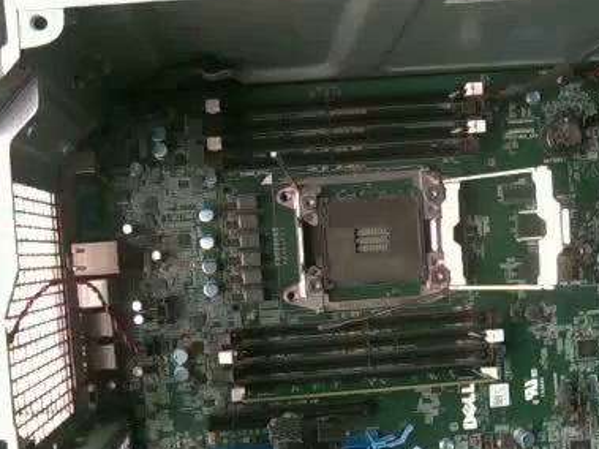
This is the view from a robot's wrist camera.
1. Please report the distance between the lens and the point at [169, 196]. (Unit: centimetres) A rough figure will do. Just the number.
35
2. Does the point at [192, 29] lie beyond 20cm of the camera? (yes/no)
yes
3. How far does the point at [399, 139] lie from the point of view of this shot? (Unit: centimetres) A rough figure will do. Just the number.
36
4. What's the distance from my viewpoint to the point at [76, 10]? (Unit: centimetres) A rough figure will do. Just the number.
21
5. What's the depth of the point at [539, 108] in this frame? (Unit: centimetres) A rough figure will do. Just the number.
37
